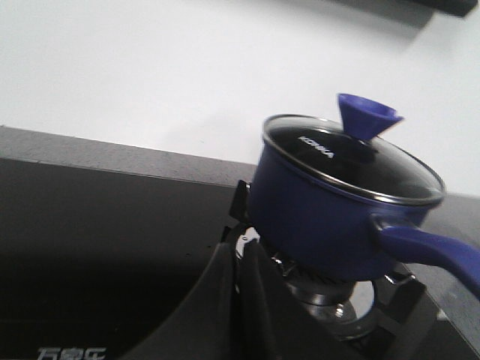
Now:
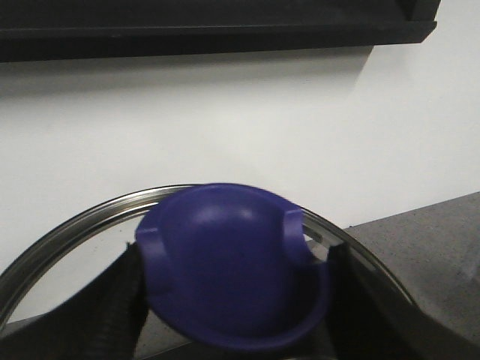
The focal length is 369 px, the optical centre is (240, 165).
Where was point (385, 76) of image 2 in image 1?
[432, 51]
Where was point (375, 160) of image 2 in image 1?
[409, 125]
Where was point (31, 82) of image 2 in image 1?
out of view
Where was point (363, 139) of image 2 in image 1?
[403, 102]
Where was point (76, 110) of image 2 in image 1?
out of view
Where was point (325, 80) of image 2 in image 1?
[384, 37]
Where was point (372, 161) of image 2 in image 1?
[406, 126]
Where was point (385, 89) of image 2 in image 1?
[430, 62]
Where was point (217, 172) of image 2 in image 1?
[282, 83]
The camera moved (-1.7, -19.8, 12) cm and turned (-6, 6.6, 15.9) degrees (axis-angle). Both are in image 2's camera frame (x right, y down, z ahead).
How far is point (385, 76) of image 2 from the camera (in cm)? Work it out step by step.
Match in image 1: (432, 51)
Lens distortion: small
Corrected for the turn = (432, 51) rotated by (6, -6.6, -15.9) degrees = (346, -29)
Shift in y = -29 - 76 = -105 px
Pixels from centre = -29 - 165 = -194 px
Depth = (focal length * move down - pixels from centre * move ahead) / shift = (369 * (-19.8) - (-194) * 12) / (-105) = (-7306.2 - (-2328)) / (-105) = -4978.2 / (-105) = 47.4 cm
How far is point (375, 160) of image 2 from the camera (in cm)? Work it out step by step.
Match in image 1: (409, 125)
Lens distortion: small
Corrected for the turn = (409, 125) rotated by (6, -6.6, -15.9) degrees = (342, 50)
Shift in y = 50 - 160 = -110 px
Pixels from centre = 50 - 165 = -115 px
Depth = (focal length * move down - pixels from centre * move ahead) / shift = (369 * (-19.8) - (-115) * 12) / (-110) = (-7306.2 - (-1380)) / (-110) = -5926.2 / (-110) = 53.9 cm
